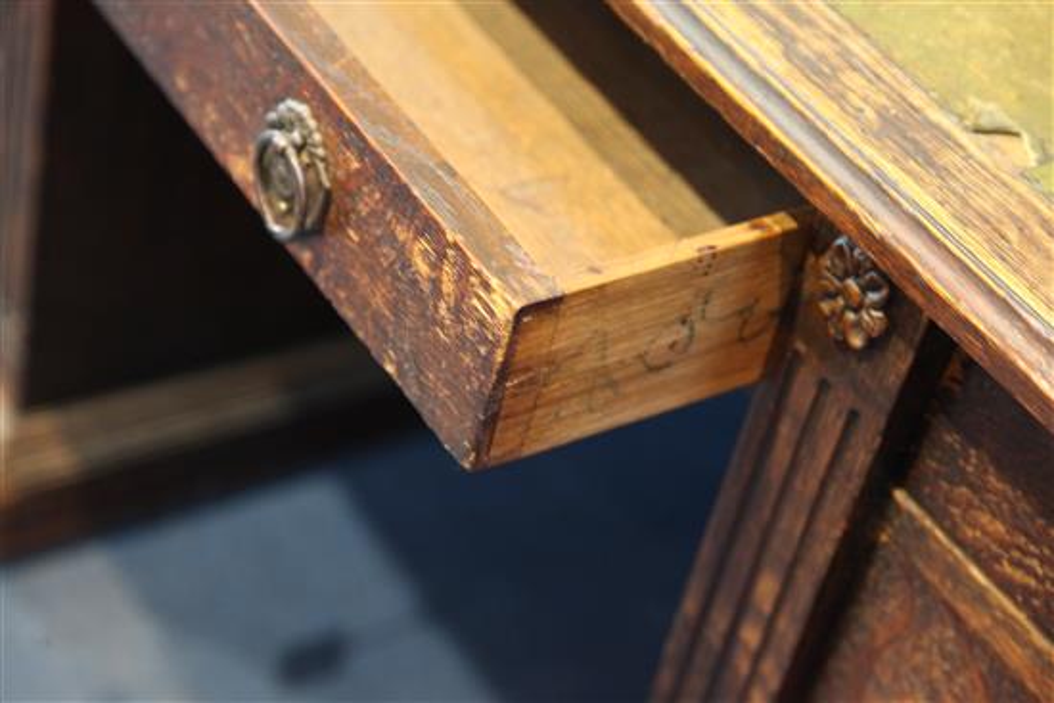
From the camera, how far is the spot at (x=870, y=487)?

about 111.0 cm

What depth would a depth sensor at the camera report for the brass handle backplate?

about 111.4 cm

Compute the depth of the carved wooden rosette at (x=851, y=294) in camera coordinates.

about 105.7 cm

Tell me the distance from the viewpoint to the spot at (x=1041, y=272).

about 97.8 cm

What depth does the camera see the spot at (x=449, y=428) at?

about 106.6 cm

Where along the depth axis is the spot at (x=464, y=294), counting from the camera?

about 103.0 cm

